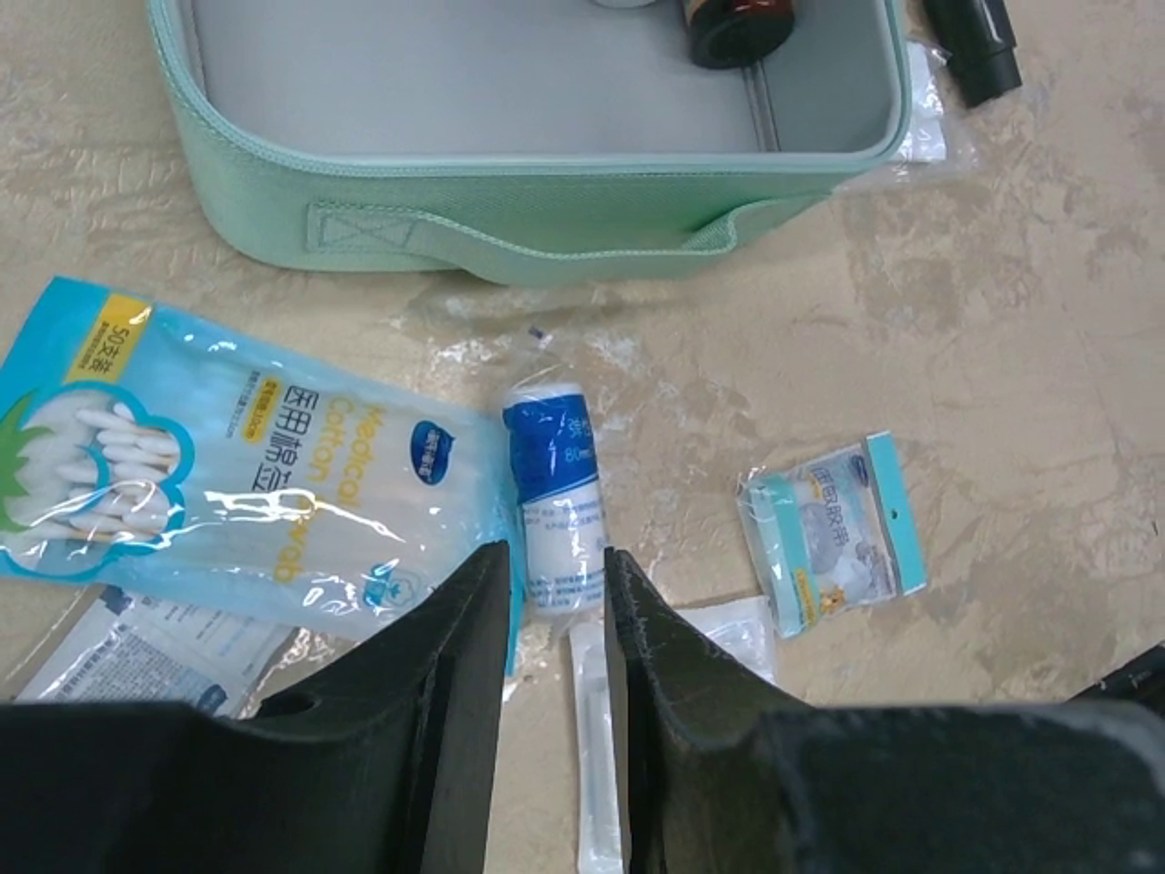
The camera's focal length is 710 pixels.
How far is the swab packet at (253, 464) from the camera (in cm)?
23.5
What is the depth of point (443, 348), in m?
0.272
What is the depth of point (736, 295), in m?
0.327
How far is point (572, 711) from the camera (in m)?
0.277
